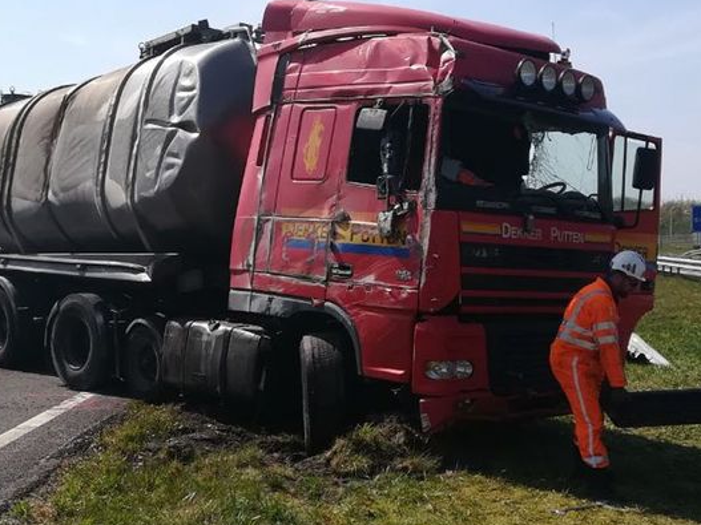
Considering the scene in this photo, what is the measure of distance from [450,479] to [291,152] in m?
2.66

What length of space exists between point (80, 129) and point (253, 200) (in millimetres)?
3181

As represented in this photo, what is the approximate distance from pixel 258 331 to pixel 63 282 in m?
3.94

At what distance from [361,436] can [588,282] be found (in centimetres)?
187

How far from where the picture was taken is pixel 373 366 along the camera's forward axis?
630cm

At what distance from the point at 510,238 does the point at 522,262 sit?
178mm

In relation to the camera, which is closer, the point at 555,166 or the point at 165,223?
the point at 555,166

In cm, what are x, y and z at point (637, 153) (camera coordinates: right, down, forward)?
(213, -81, 725)

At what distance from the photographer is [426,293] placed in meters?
5.97

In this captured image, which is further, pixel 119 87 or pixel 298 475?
pixel 119 87

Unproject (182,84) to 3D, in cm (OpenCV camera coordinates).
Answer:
(-145, -154, 849)

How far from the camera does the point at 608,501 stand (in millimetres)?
5575

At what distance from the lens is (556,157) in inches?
267

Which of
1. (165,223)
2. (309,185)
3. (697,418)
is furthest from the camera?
(165,223)

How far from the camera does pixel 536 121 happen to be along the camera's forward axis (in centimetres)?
663

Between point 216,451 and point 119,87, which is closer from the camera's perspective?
point 216,451

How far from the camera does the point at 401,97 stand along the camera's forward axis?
633 cm

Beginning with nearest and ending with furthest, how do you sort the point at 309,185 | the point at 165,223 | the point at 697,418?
the point at 697,418 < the point at 309,185 < the point at 165,223

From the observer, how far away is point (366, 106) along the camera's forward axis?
258 inches

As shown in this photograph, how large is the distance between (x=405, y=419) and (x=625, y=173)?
244cm

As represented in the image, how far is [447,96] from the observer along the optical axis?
239 inches

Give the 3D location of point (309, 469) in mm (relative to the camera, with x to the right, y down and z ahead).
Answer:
(-266, 1341, 6328)

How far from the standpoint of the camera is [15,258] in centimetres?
1126
